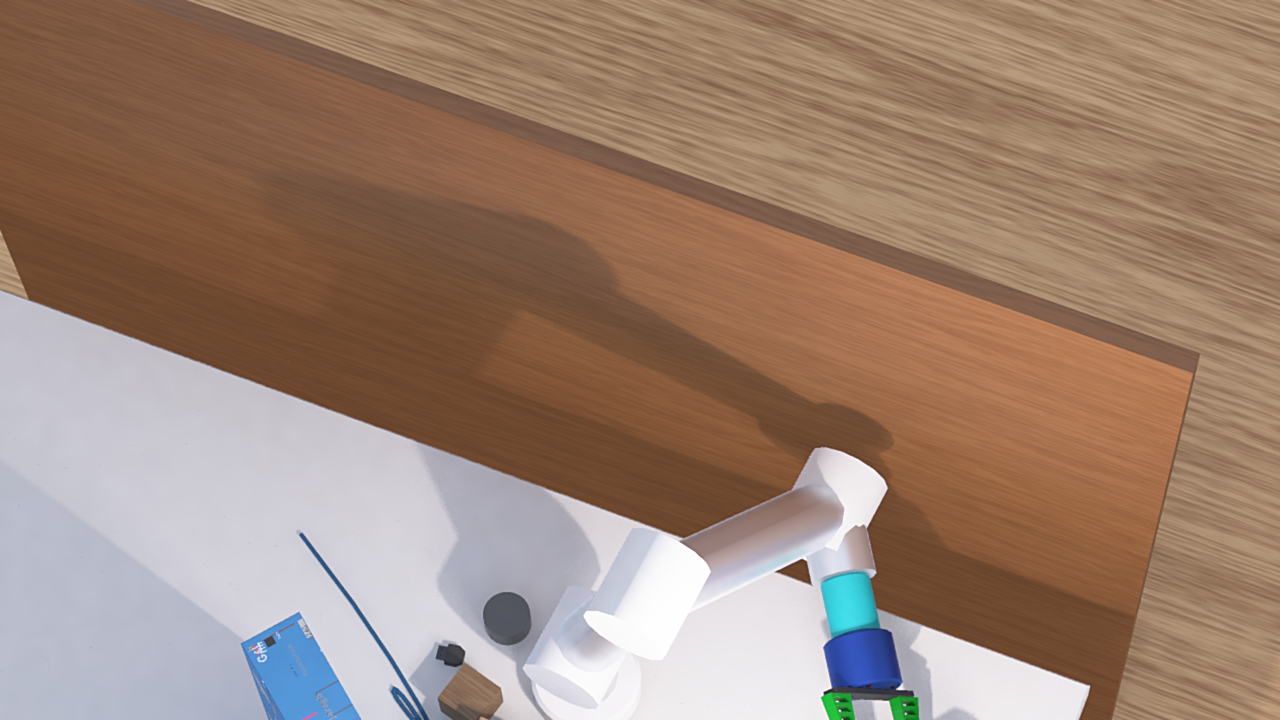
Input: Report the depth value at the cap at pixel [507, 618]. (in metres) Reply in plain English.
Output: About 4.07 meters.
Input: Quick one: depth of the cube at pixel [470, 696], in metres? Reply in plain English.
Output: Depth: 4.03 meters.
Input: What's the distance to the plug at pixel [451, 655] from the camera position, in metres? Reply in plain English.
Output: I'd estimate 4.08 meters.
